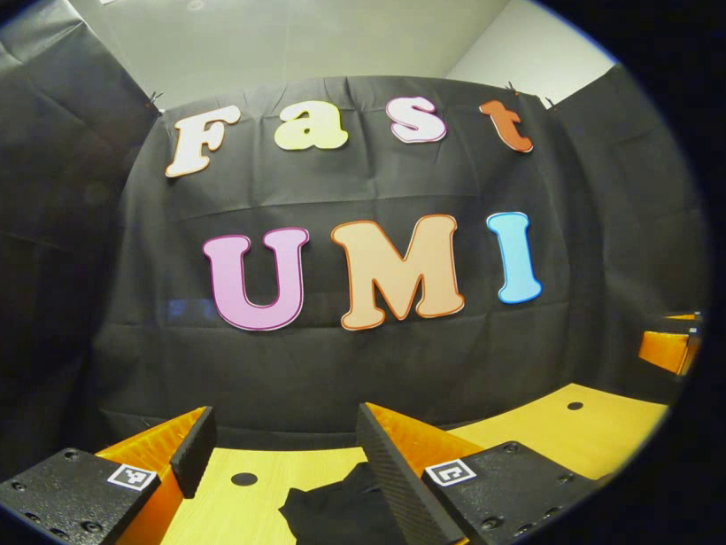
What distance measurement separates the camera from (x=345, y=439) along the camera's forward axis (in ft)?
2.163

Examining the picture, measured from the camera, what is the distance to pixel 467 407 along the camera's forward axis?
2.260 ft

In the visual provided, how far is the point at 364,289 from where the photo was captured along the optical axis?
2.270ft

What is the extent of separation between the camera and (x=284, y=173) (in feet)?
2.439

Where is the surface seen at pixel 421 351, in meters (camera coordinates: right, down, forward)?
(0.162, 0.226, 0.697)

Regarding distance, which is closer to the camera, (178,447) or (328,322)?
(178,447)

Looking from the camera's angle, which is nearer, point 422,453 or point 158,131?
point 422,453

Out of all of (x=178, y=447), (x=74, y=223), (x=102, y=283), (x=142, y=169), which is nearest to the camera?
(x=178, y=447)

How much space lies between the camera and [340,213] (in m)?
0.721

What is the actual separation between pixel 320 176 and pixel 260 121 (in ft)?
1.095

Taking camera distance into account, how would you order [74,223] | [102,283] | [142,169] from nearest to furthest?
[74,223] → [102,283] → [142,169]

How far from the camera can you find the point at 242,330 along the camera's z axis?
0.649 metres

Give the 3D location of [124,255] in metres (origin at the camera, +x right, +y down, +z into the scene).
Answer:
(-0.727, -0.064, 0.638)

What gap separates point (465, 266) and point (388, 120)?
0.546 meters

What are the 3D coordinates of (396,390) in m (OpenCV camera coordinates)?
(0.104, 0.344, 0.680)

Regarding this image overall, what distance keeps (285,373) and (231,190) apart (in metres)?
0.610

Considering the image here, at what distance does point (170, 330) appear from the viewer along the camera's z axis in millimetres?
625

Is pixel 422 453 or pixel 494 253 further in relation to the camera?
pixel 494 253

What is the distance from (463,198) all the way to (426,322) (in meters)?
0.398

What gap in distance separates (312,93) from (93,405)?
1.399 m

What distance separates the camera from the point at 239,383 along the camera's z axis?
627mm

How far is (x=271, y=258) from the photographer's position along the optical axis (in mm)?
692

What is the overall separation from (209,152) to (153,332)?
687 mm
